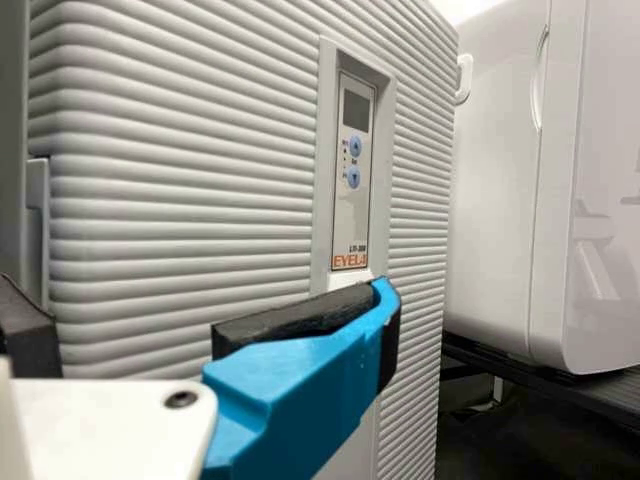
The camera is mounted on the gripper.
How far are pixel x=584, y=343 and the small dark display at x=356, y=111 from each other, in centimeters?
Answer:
approximately 25.8 cm
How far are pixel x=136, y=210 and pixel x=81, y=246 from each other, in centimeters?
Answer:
approximately 2.3 cm
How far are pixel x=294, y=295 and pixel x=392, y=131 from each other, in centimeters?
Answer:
approximately 13.9 cm
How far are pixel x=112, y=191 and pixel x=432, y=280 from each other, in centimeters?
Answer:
approximately 27.9 cm
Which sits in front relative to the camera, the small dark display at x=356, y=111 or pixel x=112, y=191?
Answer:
pixel x=112, y=191
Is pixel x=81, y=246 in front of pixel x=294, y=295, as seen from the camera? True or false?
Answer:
true
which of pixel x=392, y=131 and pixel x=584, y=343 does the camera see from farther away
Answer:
pixel x=584, y=343
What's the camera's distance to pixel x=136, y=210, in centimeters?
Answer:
approximately 17.1 cm
